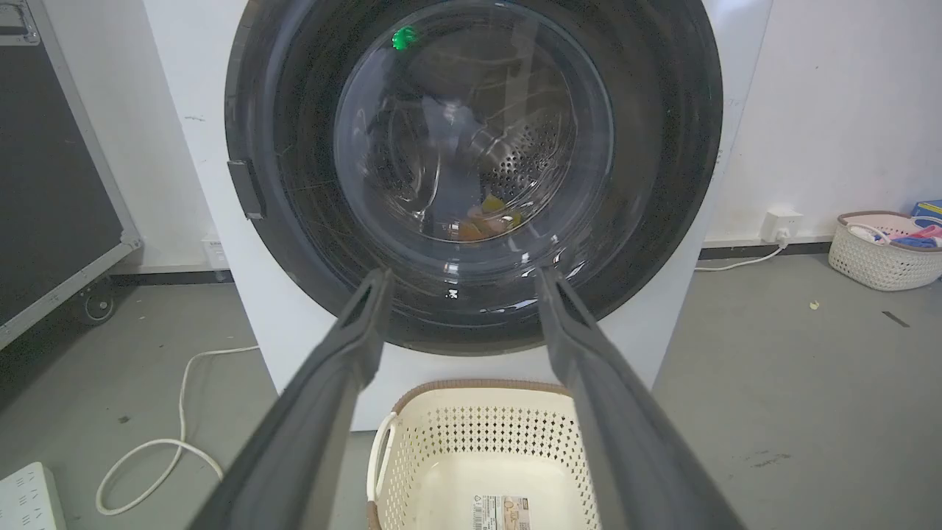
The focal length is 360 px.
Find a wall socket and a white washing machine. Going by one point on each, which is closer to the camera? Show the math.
Wall socket: pixel (783, 219), depth ≈ 104.0 cm
White washing machine: pixel (459, 142), depth ≈ 42.1 cm
Depths: 42.1 < 104.0
Closer: white washing machine
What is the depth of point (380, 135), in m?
0.403
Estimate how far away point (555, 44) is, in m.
0.346
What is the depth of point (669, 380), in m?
0.726
